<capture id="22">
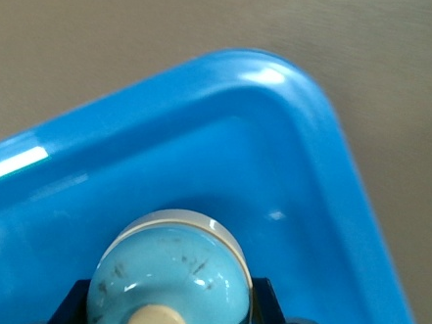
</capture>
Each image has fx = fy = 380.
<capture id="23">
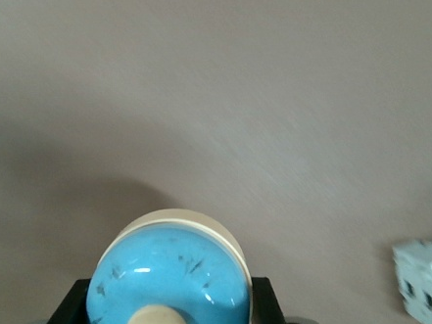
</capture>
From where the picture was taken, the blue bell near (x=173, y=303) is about 0.117 m away.
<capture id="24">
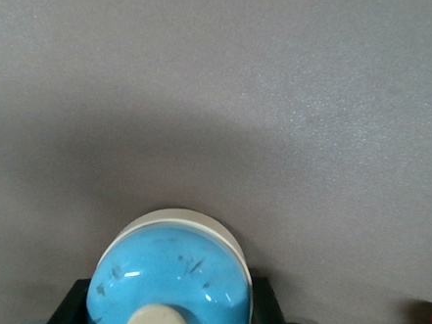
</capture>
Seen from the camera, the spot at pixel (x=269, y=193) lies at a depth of 0.151 m.
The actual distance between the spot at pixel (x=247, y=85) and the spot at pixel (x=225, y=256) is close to 0.066 m.
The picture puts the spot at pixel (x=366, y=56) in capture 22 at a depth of 0.164 m.
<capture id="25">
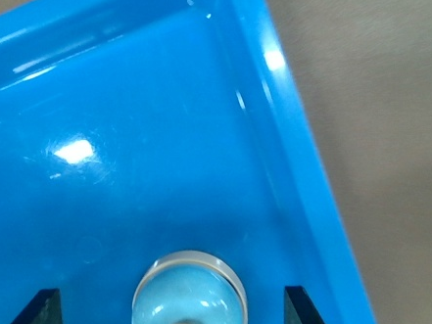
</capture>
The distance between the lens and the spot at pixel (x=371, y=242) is 0.210 m.
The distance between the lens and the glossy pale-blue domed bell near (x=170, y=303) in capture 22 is 0.118 m.
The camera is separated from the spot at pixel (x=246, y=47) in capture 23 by 0.215 m.
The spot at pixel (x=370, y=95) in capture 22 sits 0.166 m from the camera.
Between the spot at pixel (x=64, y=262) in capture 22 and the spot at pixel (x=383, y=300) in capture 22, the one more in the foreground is the spot at pixel (x=383, y=300) in capture 22.
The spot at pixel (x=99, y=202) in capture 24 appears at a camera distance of 0.154 m.
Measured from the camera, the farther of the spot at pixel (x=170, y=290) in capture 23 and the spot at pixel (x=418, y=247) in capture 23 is the spot at pixel (x=418, y=247) in capture 23.
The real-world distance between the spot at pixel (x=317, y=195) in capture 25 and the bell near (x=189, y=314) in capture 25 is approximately 0.081 m.
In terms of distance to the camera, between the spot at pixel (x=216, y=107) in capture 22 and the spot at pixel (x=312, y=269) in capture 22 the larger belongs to the spot at pixel (x=312, y=269) in capture 22.
